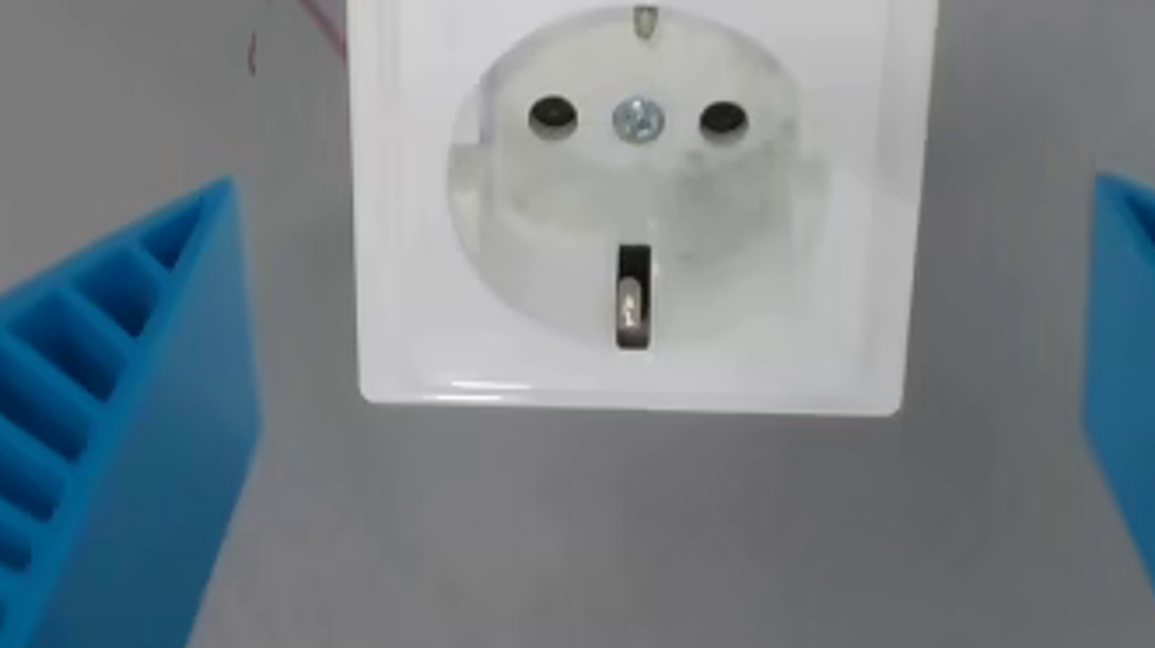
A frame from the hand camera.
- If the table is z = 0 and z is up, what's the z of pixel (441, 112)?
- 4.8 centimetres
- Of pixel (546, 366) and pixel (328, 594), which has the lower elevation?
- Pixel (328, 594)
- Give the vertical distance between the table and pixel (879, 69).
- 4.9 centimetres
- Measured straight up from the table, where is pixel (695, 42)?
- 3.7 centimetres
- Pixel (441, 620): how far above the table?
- 0.0 centimetres
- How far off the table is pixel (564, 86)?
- 3.5 centimetres
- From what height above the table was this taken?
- 25.1 centimetres
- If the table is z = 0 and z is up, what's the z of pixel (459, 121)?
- 4.6 centimetres
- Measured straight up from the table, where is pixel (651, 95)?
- 3.4 centimetres
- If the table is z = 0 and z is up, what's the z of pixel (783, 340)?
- 5.0 centimetres
